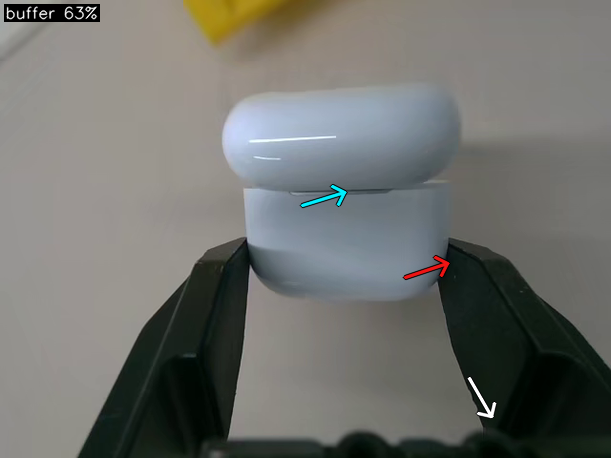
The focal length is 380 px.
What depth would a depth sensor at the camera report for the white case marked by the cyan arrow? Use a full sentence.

In this image, the depth of the white case marked by the cyan arrow is roughly 8.3 centimeters.

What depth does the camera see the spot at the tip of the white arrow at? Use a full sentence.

Measured from the camera, the spot at the tip of the white arrow is 7.0 centimeters away.

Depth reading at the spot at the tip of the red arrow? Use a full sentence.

The spot at the tip of the red arrow is at a depth of 8.9 centimeters.

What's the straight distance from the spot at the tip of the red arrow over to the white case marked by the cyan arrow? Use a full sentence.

The white case marked by the cyan arrow lies at a distance from the spot at the tip of the red arrow of about 3.1 centimeters.

